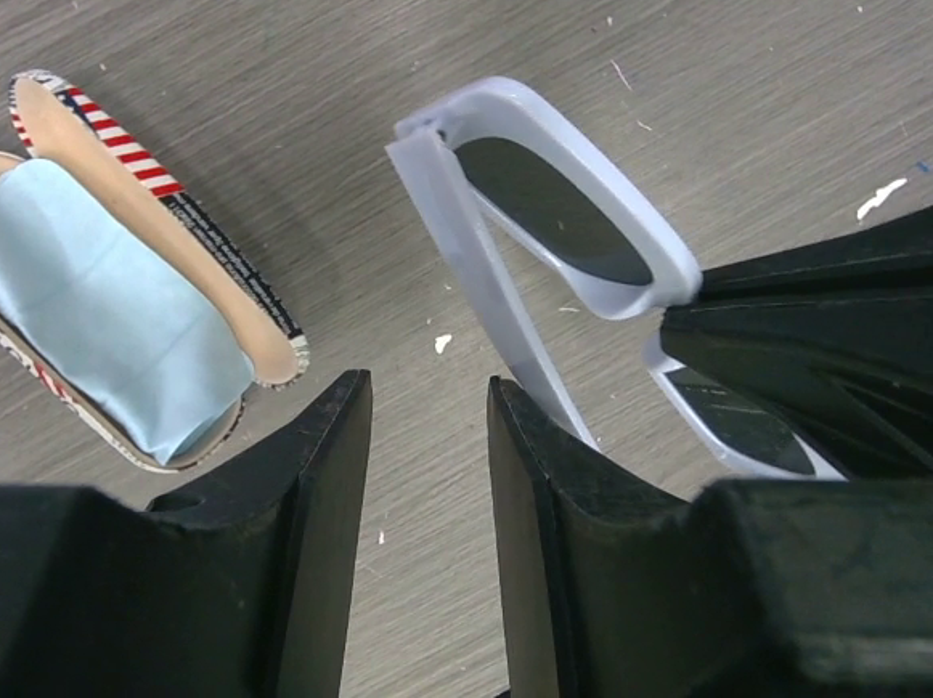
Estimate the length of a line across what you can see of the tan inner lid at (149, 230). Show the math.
True span ≈ 15.5 cm
Opposite edges: (16, 94), (292, 376)
Apparent span = √((292 − 16)² + (376 − 94)²) = 395 px
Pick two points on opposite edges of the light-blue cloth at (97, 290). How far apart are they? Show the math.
True span ≈ 6.0 cm
Opposite edges: (39, 352), (142, 243)
Apparent span = √((142 − 39)² + (352 − 243)²) = 150 px
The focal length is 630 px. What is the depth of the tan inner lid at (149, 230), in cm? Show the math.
Depth = focal length × true span ÷ apparent span = 630 × 15.5 ÷ 395 = 24.7 cm
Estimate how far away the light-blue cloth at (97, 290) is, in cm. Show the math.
Depth = focal length × true span ÷ apparent span = 630 × 6.0 ÷ 150 = 25.2 cm
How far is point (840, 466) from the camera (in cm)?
11.7
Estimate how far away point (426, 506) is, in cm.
32.1
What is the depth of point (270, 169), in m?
0.288
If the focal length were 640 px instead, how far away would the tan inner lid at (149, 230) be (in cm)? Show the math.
Depth = focal length × true span ÷ apparent span = 640 × 15.5 ÷ 395 = 25.1 cm
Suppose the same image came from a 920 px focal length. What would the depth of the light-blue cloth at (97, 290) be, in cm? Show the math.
Depth = focal length × true span ÷ apparent span = 920 × 6.0 ÷ 150 = 36.8 cm
